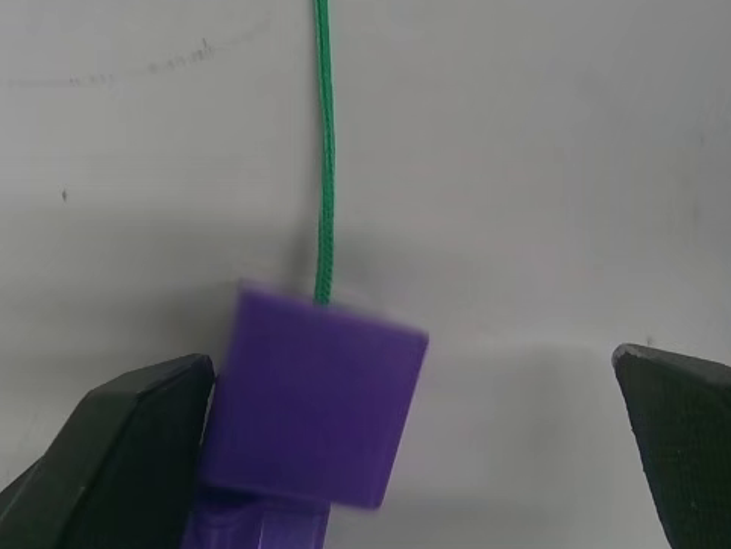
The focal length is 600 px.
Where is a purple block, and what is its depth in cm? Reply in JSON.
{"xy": [316, 385], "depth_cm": 8.6}
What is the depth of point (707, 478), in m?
0.075
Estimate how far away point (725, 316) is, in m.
0.119
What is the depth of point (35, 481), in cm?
6.1
